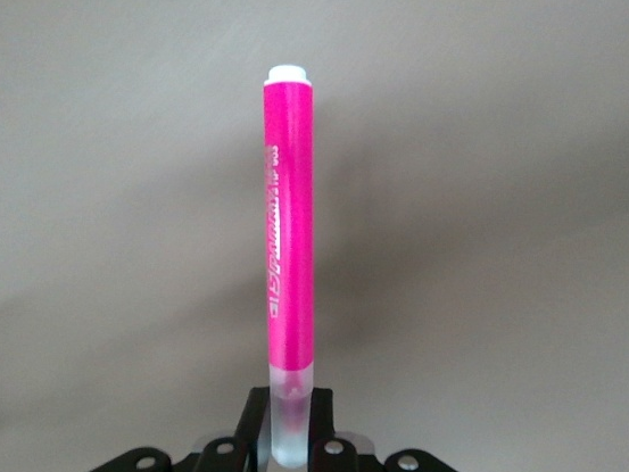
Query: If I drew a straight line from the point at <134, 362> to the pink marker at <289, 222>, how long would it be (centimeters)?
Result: approx 18 centimeters
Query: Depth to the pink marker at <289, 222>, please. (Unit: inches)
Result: About 5 inches from the camera.
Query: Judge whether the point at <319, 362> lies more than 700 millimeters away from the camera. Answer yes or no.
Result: no
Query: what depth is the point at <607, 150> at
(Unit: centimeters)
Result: 25 centimeters, roughly.
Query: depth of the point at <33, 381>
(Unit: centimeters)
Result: Roughly 27 centimeters.
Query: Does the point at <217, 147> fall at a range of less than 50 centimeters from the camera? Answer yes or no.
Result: yes
